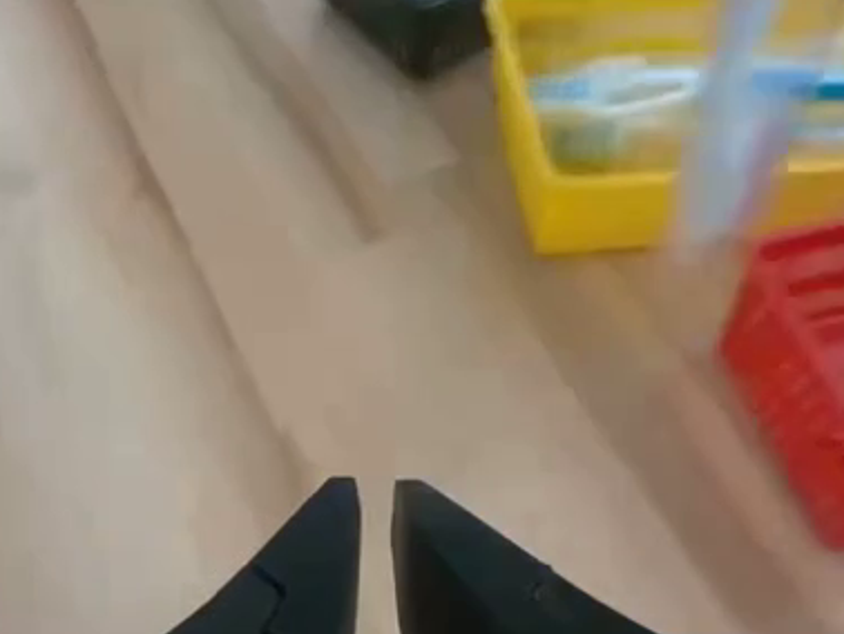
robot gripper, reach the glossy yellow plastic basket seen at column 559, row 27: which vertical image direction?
up
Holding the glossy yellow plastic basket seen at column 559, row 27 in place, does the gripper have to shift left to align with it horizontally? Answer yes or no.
No
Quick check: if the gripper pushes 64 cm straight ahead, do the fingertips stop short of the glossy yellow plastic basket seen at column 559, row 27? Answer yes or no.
No
